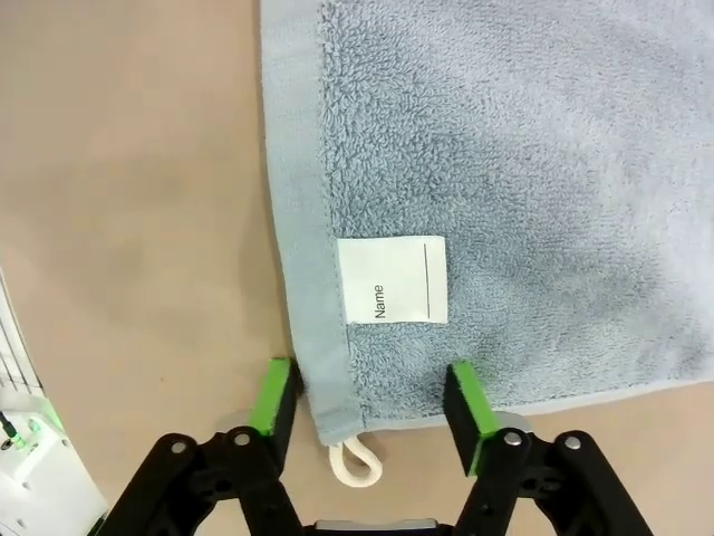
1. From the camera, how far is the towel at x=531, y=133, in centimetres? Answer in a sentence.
From the viewpoint of this photo, the towel at x=531, y=133 is 11.2 cm away.
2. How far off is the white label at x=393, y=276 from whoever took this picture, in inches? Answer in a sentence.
The estimated depth of the white label at x=393, y=276 from the camera is 5.2 in.
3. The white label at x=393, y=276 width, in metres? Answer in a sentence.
The true width of the white label at x=393, y=276 is 0.035 m.
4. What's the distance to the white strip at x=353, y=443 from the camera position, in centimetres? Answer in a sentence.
From the viewpoint of this photo, the white strip at x=353, y=443 is 16.1 cm away.
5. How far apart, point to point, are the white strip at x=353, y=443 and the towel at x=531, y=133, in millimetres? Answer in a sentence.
A straight line from the white strip at x=353, y=443 to the towel at x=531, y=133 would be 137 mm long.
